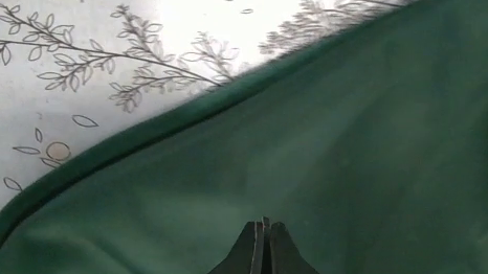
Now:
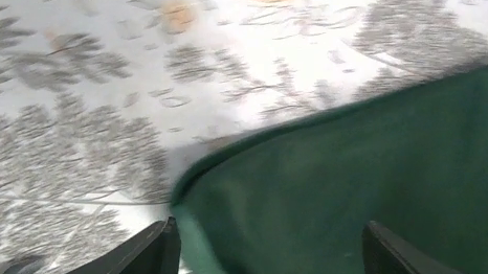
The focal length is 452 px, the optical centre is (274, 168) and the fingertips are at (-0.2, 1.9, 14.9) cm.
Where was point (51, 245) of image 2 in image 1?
out of view
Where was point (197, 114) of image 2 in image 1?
[4, 115]
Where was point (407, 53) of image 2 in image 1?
out of view
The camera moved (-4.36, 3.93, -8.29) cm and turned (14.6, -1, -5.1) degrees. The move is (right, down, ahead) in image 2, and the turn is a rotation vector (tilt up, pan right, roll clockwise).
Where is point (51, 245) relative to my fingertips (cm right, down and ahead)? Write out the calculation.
Same point in image 1: out of view, so can't triangulate
Estimated depth ≈ 22.2 cm
Right of the camera = (x − centre x) × depth / focal length = (51 − 274) × 22.2 / 452 = -11.0 cm
Down from the camera = (y − centre y) × depth / focal length = (245 − 168) × 22.2 / 452 = 3.8 cm
From the fingertips = (right, down, depth) − fingertips = (-11.0, 3.8, 22.2) − (-0.2, 1.9, 14.9) = (-10.8, 1.9, 7.3) cm
Would the fingertips close on that exact spot? no
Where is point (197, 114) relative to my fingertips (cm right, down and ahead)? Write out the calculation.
Same point in image 1: (4, 115)
Lens distortion: small
With the camera's turn undone = (4, 115) rotated by (-14.6, 1, 5.1) degrees = (16, 207)
Parallax in x = 16 − 197 = -181 px
Pixels from centre = 16 − 274 = -258 px
Depth = (focal length × move right − pixels from centre × move ahead) / parallax = (452 × (-4.36) − (-258) × (-8.29)) / (-181) = (-1970.72 − 2138.82) / (-181) = -4109.54 / (-181) = 22.7 cm
Right of the camera = (x − centre x) × depth / focal length = (197 − 274) × 22.7 / 452 = -3.9 cm
Down from the camera = (y − centre y) × depth / focal length = (114 − 168) × 22.7 / 452 = -2.7 cm
From the fingertips = (right, down, depth) − fingertips = (-3.9, -2.7, 22.7) − (-0.2, 1.9, 14.9) = (-3.7, -4.6, 7.8) cm
Would the fingertips close on that exact spot? no
